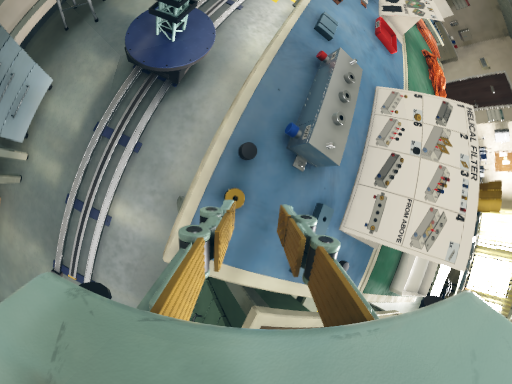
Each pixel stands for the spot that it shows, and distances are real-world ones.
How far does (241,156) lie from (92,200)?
1.043m

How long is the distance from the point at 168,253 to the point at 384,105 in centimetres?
58.5

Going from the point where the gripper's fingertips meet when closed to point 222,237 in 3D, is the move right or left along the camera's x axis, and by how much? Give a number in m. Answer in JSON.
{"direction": "left", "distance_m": 0.025}

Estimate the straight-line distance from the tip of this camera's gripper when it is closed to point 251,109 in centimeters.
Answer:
20.0

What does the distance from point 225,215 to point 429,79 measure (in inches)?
53.08

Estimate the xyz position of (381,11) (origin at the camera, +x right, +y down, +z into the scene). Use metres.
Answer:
(0.554, -0.796, 0.499)

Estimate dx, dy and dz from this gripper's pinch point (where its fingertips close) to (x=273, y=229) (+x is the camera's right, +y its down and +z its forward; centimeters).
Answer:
(2.9, 3.2, 13.8)

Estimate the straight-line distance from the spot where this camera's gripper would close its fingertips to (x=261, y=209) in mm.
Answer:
127

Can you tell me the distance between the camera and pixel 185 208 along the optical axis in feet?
0.913

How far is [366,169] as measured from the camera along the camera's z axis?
0.402 meters

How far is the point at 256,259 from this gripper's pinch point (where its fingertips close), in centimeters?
15.2

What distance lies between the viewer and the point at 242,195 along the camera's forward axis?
293 millimetres

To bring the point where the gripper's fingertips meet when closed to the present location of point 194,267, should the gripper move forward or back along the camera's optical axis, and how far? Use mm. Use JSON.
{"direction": "back", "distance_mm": 103}

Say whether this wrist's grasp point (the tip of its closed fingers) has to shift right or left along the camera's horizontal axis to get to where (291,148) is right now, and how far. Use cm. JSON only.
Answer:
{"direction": "right", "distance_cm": 5.8}

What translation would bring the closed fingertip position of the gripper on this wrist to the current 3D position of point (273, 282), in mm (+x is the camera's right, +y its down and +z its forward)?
(31, 135, 147)

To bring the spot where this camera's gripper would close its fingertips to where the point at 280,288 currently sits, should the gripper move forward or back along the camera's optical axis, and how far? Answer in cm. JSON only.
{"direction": "forward", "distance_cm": 15.4}

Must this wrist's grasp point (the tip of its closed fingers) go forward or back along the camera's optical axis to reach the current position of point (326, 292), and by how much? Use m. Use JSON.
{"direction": "back", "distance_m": 0.106}

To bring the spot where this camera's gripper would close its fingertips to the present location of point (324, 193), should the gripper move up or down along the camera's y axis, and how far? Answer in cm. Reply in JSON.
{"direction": "up", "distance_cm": 2.9}

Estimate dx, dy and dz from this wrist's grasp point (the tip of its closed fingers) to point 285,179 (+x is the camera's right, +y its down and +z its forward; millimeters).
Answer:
(49, -53, 142)

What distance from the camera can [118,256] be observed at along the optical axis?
0.933 metres
